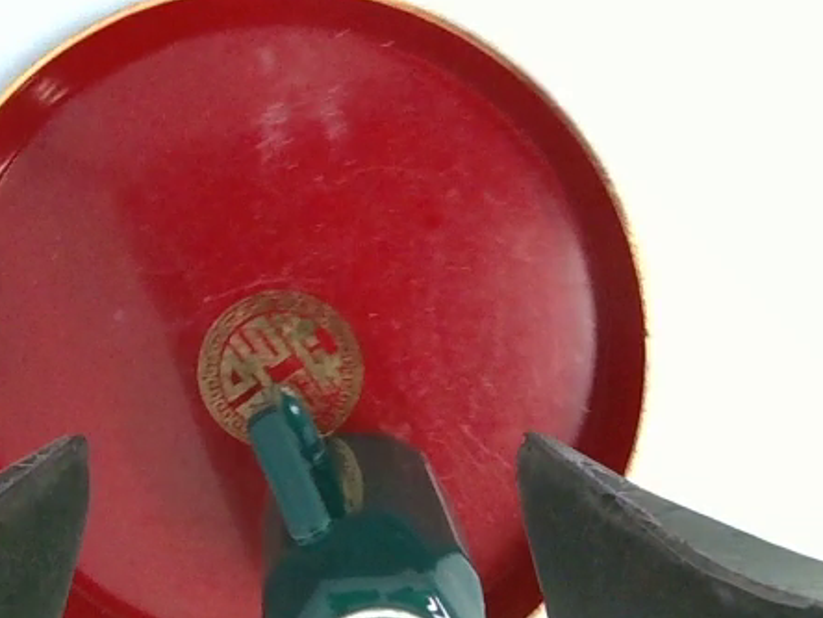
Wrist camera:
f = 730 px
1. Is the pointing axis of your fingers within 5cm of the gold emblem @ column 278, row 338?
No
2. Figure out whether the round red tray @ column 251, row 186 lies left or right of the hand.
left
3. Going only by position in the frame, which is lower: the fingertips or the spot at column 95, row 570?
The spot at column 95, row 570
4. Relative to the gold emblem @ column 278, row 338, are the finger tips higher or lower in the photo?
Lower
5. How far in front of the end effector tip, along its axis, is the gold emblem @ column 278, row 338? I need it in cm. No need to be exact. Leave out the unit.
13
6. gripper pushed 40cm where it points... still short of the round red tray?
No
